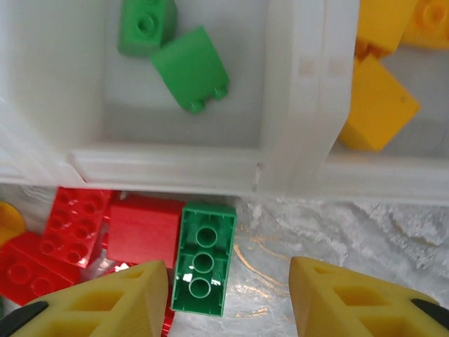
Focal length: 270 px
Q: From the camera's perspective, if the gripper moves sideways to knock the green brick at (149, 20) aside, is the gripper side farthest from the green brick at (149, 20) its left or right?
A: Right
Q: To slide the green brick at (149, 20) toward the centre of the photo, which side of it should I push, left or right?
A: Left
